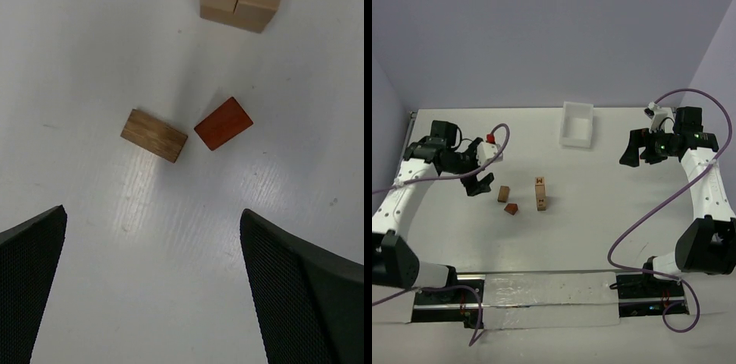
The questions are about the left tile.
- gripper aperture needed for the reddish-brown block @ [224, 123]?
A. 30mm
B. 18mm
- A
